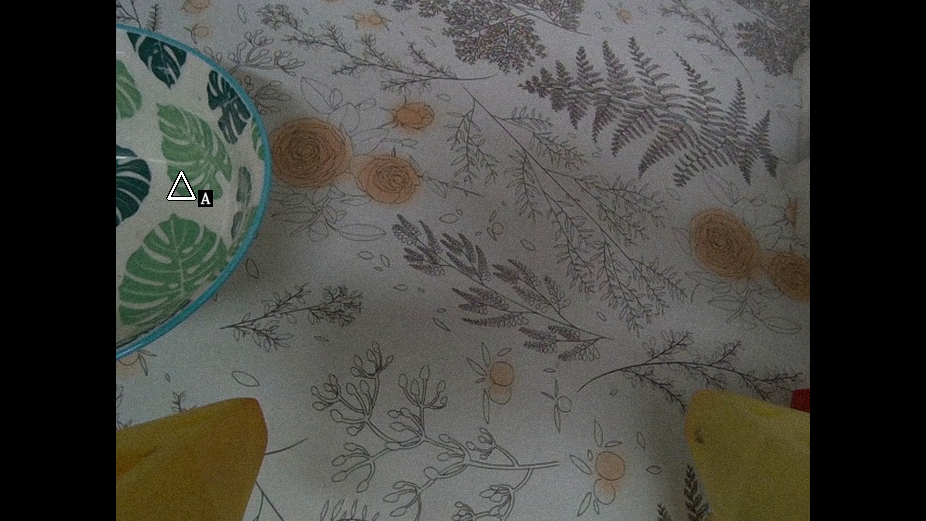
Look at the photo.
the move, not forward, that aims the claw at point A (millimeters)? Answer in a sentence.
Lining the jaws up with point A requires a translation of 121 millimetres left and 24 millimetres up.
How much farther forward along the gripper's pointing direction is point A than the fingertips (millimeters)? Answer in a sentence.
In the gripper's forward direction, the gap from the tips to point A measures 101 millimetres.
